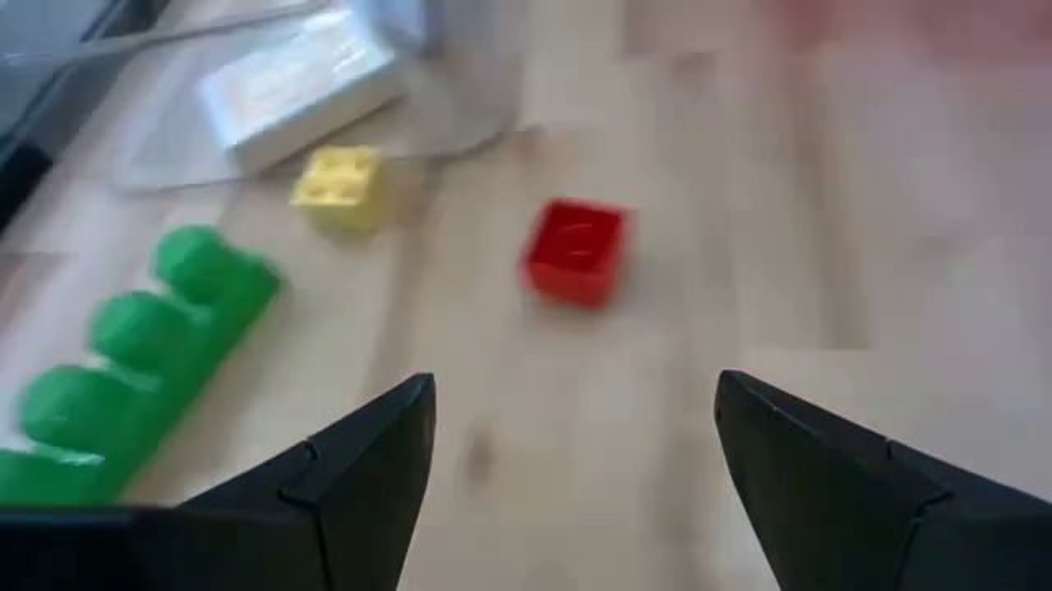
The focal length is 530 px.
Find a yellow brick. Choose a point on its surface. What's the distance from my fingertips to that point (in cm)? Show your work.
Where the fingertips would meet: at (580, 394), depth ≈ 11.0 cm
Yellow brick: at (337, 197), depth ≈ 22.4 cm
Forward = object depth - fingertip depth = 22.4 - 11.0 = 11.4 cm
Right of the fingertips ≈ -9.1 cm
Down from the fingertips ≈ -6.2 cm
Straight-line distance = √(forward² + right² + down²) = √(11.4² + (-9.1)² + (-6.2)²) = 15.8 cm
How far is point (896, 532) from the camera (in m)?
0.061
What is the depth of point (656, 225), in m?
0.211
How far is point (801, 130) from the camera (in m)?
0.223
